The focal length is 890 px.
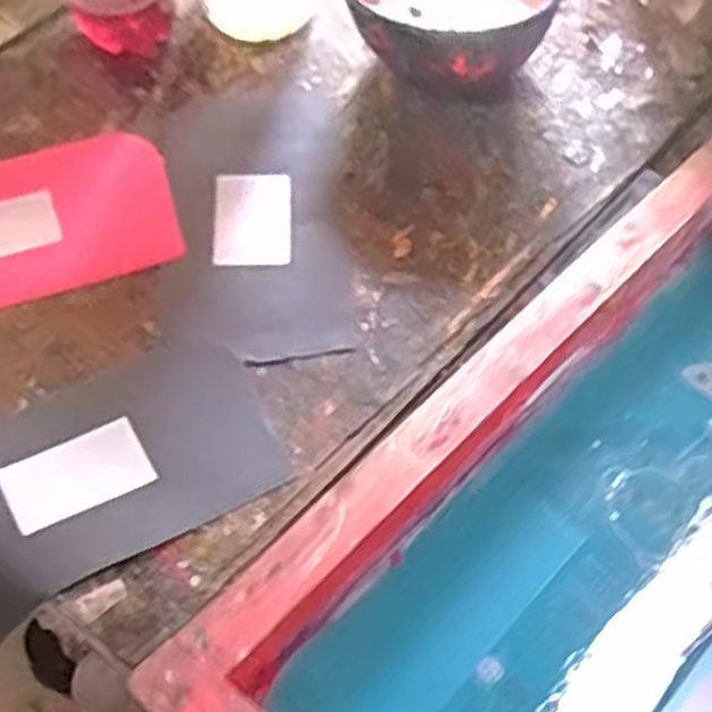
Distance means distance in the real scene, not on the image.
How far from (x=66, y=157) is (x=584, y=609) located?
47.9 cm

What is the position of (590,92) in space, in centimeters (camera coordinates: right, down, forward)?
(18.0, -19.3, 69.7)

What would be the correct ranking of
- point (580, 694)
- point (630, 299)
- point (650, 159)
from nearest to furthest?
1. point (580, 694)
2. point (630, 299)
3. point (650, 159)

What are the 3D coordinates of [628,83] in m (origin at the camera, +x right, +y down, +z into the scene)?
(0.210, -0.202, 0.701)

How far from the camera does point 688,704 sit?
40.0 cm

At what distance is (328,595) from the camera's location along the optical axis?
42.2cm

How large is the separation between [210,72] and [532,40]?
238 mm

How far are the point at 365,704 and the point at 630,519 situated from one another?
6.98 inches

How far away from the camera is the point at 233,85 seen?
73.0 cm

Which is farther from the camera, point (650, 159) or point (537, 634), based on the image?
point (650, 159)

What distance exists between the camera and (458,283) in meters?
0.62

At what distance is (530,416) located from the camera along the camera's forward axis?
19.92 inches

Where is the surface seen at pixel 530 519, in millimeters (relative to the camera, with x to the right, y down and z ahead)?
(95, 89, 469)

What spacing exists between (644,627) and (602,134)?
389 millimetres

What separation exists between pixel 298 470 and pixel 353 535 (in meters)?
0.13

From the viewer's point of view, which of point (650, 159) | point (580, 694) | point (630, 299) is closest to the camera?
point (580, 694)

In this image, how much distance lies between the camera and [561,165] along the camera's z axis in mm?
662

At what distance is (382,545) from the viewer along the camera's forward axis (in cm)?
45.2

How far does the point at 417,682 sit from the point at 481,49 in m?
0.42

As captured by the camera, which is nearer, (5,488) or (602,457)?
(602,457)

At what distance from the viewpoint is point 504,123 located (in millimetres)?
683

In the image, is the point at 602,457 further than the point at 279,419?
No

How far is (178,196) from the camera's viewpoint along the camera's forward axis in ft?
2.18
